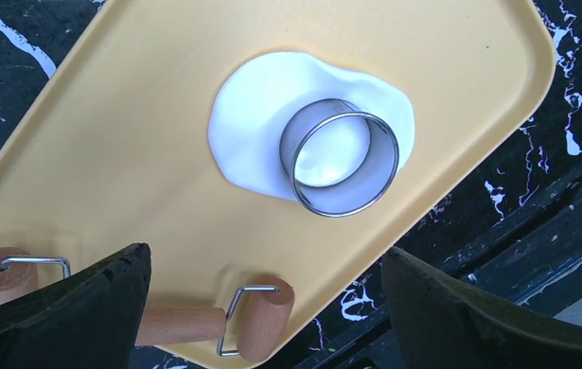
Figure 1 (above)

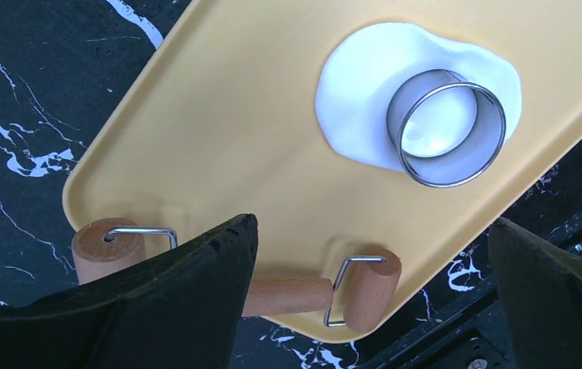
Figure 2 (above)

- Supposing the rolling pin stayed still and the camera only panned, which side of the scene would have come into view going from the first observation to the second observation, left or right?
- left
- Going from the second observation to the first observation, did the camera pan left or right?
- right
